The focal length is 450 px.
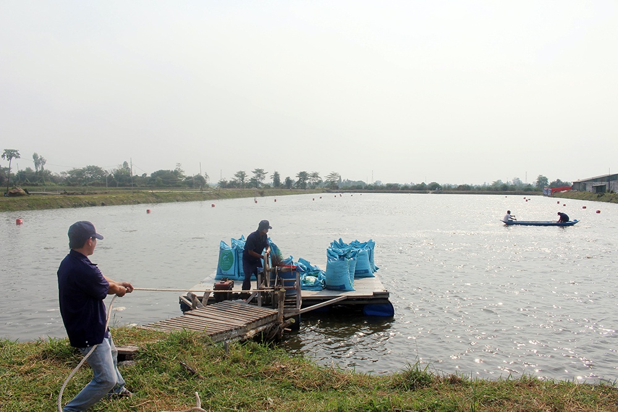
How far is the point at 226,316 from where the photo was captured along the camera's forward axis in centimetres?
764

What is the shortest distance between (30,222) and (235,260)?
88.2 ft

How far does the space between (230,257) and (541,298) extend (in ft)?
27.9

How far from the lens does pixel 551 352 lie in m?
8.31

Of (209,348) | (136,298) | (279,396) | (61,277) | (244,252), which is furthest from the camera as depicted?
(136,298)

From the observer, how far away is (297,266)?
9.71 metres

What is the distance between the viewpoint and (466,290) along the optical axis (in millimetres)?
13156

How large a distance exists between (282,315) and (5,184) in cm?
6816

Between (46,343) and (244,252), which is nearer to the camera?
(46,343)

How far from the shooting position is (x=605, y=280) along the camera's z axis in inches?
572

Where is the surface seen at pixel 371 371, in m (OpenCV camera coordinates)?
(0.99, 2.65, 7.15)

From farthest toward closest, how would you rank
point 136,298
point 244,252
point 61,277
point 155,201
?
point 155,201, point 136,298, point 244,252, point 61,277

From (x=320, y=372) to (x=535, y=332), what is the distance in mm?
5830

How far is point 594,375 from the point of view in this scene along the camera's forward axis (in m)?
7.24

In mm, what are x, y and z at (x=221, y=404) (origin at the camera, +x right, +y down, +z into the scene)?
(-907, 2064, 4637)

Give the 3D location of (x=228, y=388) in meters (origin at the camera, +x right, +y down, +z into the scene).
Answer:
(-0.91, 2.07, 5.07)

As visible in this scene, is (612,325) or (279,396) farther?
(612,325)

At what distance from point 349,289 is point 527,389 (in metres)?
5.31

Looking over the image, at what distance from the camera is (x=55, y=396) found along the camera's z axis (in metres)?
4.64

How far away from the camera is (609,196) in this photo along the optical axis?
215 ft

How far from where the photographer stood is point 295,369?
5891 millimetres

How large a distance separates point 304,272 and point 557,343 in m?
5.72

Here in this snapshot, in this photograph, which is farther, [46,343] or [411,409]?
[46,343]
